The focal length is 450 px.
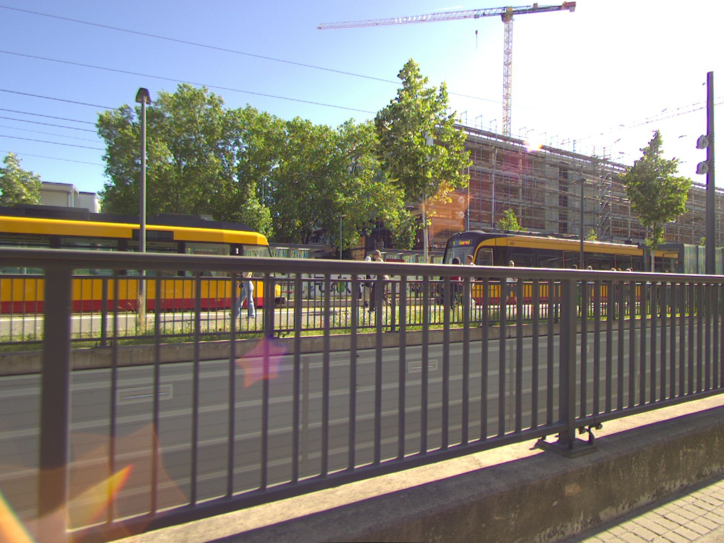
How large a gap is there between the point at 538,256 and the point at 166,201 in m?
40.0

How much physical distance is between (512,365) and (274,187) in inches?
1453

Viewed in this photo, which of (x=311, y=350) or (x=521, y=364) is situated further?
(x=521, y=364)

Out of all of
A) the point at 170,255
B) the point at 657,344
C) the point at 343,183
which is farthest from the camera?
the point at 343,183

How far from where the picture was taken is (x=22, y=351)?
610cm

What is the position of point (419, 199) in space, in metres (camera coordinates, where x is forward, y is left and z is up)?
(10.74, -1.39, 1.67)

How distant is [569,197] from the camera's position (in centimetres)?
6889

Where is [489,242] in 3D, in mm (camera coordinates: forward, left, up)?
(18723, -5417, 1180)

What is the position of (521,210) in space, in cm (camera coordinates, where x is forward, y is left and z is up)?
(6957, -2515, 927)

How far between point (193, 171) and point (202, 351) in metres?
45.5

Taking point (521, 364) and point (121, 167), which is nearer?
point (521, 364)

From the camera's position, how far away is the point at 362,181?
46175 millimetres

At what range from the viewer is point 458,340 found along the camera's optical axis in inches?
371

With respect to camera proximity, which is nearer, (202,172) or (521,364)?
(521,364)

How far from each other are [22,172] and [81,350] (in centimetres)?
1783

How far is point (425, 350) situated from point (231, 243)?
12102mm

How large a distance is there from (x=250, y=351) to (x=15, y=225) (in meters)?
10.8

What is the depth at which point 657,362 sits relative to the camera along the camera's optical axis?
10.1 feet

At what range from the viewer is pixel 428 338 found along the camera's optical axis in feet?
29.7

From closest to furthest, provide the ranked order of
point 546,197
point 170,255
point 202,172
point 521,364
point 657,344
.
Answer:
point 170,255 < point 657,344 < point 521,364 < point 202,172 < point 546,197

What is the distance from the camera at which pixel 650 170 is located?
15158 mm

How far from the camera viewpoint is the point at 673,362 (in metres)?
3.18

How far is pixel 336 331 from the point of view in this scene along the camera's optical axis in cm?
886
